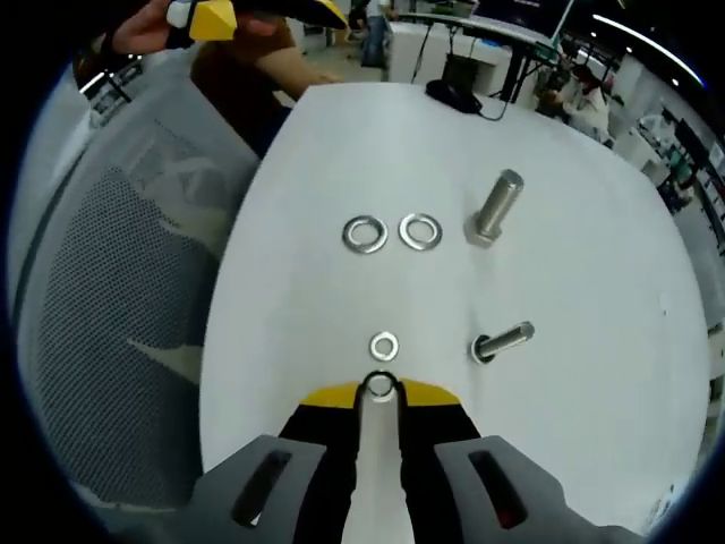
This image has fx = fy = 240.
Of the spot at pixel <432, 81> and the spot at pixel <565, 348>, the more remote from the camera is the spot at pixel <432, 81>.
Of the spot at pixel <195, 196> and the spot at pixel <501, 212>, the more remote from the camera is the spot at pixel <195, 196>.
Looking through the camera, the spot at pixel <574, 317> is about 15.7 cm away.
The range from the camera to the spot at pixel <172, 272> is 15.6 cm.
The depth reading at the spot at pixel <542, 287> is 17.0 cm.
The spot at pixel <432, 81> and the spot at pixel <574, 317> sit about 42.8 cm from each other.
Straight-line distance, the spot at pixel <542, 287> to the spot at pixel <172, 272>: 32.0 cm.
